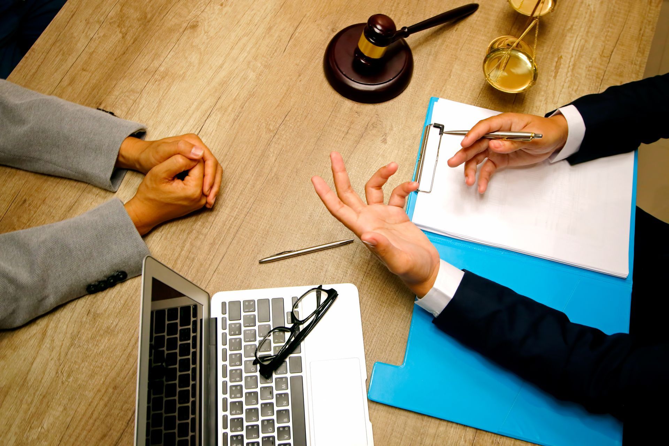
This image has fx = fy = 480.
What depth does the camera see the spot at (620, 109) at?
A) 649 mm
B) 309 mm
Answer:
A
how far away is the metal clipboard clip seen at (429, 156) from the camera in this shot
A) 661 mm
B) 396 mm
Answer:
A
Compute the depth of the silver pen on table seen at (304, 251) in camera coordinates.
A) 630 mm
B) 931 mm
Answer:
A
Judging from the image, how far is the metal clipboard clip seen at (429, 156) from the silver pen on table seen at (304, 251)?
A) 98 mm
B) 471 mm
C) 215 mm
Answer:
C
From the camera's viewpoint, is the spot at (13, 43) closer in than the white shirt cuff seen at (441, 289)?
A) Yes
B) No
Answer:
B
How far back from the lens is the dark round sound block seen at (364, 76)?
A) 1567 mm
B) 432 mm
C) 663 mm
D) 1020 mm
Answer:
C
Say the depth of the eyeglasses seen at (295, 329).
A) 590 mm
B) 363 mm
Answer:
A
